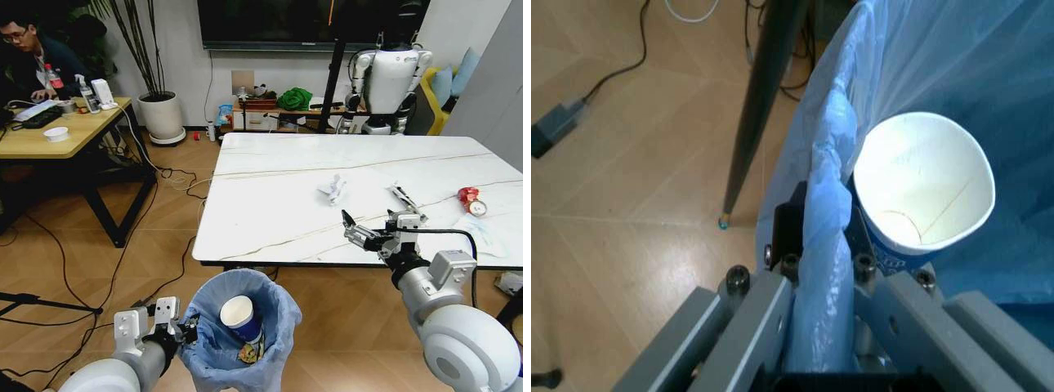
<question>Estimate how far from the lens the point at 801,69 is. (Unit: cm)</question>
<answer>102.7 cm</answer>
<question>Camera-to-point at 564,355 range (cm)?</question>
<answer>66.4 cm</answer>
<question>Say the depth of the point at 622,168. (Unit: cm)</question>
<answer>79.1 cm</answer>
